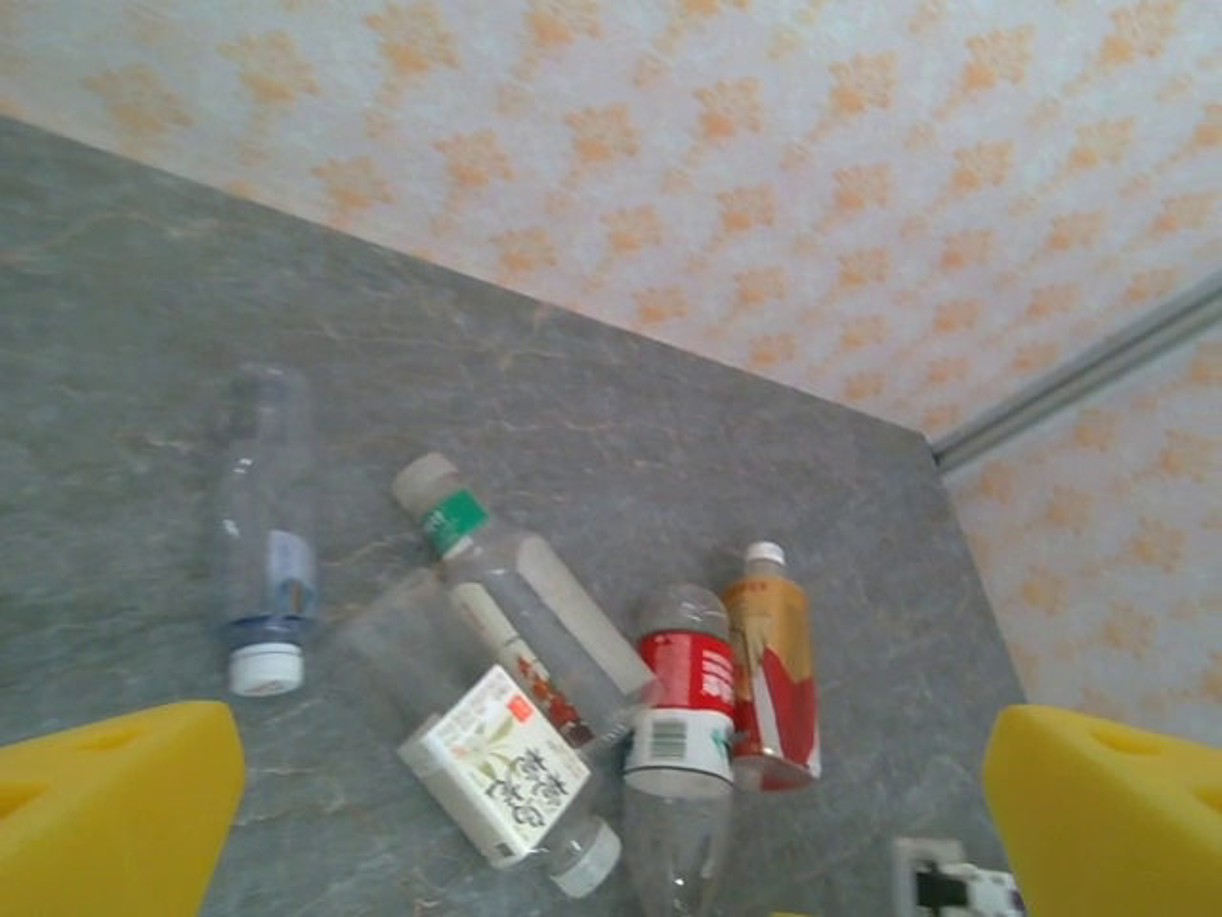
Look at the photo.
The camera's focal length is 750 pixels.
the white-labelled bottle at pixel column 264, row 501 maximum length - 18.1 cm
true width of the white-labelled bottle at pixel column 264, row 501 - 4.6 cm
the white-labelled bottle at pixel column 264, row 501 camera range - 39.1 cm
